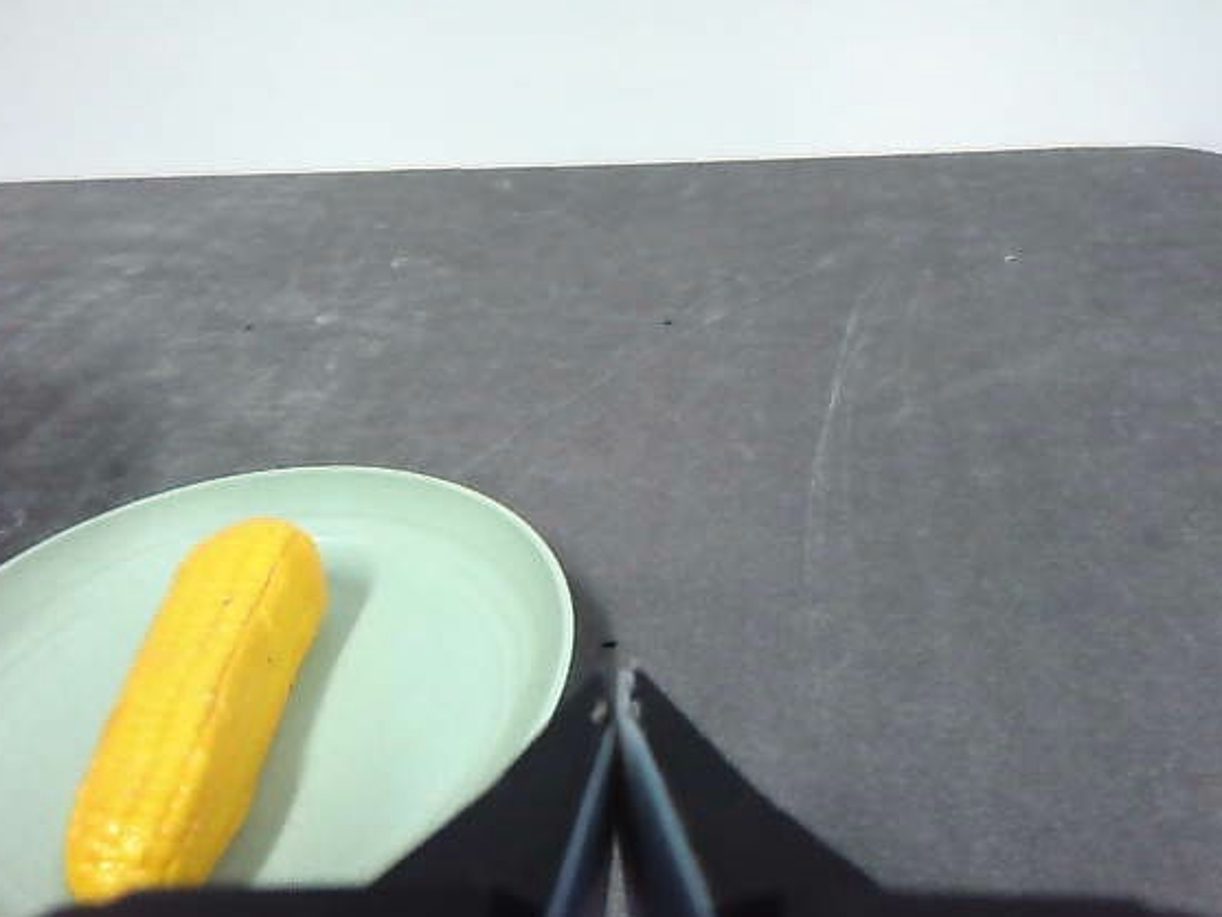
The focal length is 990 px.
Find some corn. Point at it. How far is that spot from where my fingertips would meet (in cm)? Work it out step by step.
Where the fingertips would meet: at (617, 696), depth ≈ 13.4 cm
Corn: at (165, 799), depth ≈ 22.7 cm
Ahead = object depth − fingertip depth = 22.7 − 13.4 = 9.3 cm
Right of the fingertips ≈ -10.3 cm
Down from the fingertips ≈ 4.1 cm
Distance = √(ahead² + right² + down²) = √(9.3² + (-10.3)² + 4.1²) = 14.5 cm
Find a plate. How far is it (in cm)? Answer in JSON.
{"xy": [433, 674], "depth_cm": 30.0}
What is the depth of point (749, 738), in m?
0.278
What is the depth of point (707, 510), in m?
0.370
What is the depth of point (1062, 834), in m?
0.247
